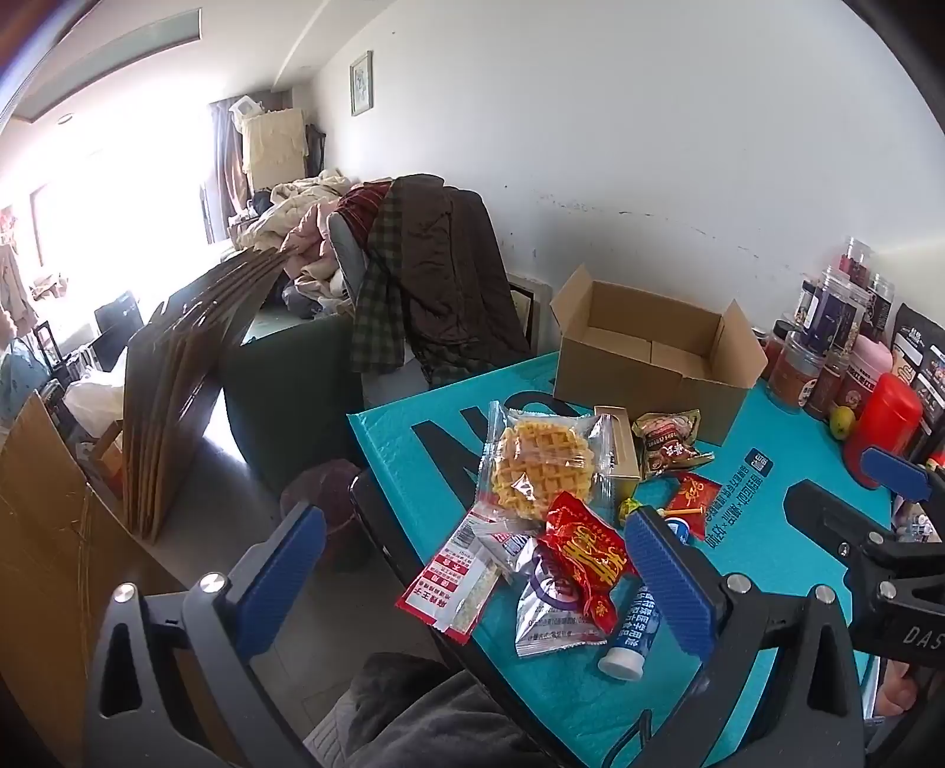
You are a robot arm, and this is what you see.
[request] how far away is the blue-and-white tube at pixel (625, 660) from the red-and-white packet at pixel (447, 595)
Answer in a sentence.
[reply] A string stretched from the red-and-white packet at pixel (447, 595) to the blue-and-white tube at pixel (625, 660) would measure 13.6 centimetres.
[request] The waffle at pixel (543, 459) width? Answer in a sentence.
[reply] The width across the waffle at pixel (543, 459) works out to 8.4 centimetres.
